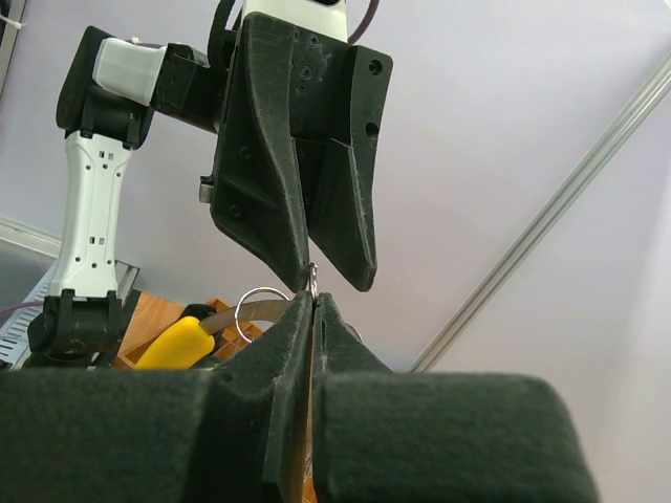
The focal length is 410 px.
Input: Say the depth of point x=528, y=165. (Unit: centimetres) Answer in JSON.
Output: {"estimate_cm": 86.2}
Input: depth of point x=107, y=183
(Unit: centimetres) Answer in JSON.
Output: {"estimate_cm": 48.8}
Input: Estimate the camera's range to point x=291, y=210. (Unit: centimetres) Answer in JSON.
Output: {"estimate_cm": 16.6}
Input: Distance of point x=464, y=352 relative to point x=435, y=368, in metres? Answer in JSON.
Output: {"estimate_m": 0.102}
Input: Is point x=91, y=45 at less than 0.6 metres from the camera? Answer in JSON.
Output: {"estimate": true}
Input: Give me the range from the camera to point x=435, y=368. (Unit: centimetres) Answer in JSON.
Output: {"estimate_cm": 104.7}
